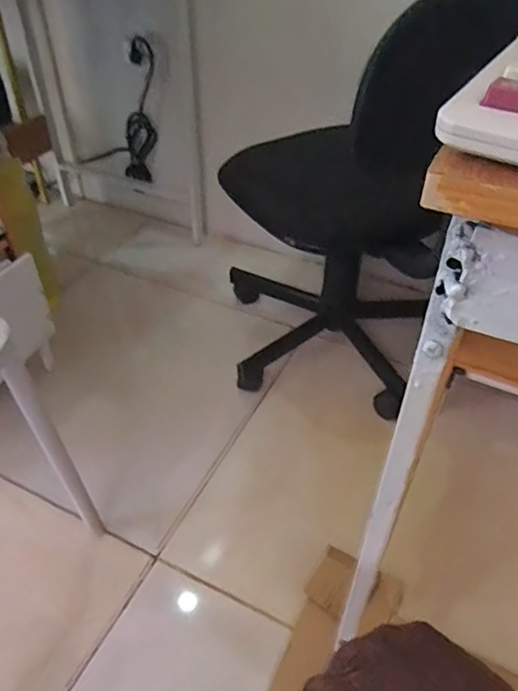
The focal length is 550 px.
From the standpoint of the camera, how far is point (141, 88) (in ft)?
4.627

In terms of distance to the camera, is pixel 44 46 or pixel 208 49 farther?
pixel 44 46

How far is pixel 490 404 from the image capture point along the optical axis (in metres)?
1.060

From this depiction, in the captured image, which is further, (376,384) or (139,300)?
(139,300)

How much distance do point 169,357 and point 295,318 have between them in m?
0.303

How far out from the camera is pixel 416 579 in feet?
2.796

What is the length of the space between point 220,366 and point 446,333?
3.031 feet

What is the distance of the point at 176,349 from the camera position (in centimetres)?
121.8

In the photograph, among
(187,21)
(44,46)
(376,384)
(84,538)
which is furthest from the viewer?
(44,46)

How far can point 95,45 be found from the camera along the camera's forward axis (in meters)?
1.402

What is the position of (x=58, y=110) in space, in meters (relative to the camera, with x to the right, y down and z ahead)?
(-0.632, -0.742, 1.725)

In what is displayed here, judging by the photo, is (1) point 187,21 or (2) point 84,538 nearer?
(2) point 84,538

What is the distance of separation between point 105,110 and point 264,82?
1.550 ft

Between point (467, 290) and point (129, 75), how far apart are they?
1400 millimetres

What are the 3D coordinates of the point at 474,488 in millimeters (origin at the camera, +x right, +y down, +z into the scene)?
(373, 247, 947)

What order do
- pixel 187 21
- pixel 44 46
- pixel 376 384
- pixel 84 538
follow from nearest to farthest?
pixel 84 538
pixel 376 384
pixel 187 21
pixel 44 46

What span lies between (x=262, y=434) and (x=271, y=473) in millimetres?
82

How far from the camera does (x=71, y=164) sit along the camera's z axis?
169.9 cm

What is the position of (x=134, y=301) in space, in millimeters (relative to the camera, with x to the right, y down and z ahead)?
(-300, -106, 1321)

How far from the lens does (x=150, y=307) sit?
4.275ft

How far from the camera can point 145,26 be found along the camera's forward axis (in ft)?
4.200

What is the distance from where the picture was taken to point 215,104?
4.616 ft

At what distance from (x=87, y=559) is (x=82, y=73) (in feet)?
4.267
